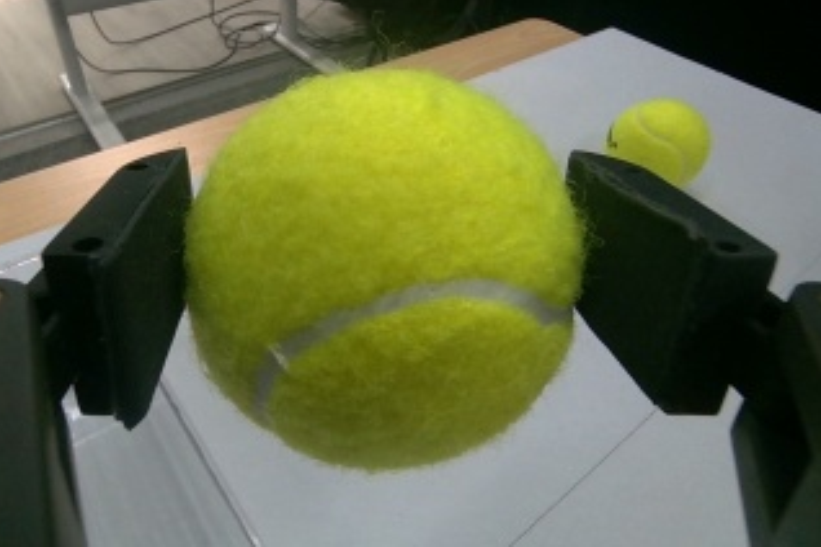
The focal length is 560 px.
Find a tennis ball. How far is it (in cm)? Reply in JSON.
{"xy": [383, 254], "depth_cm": 7.8}
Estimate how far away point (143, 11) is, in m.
2.320
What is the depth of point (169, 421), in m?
0.261
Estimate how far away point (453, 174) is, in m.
0.082
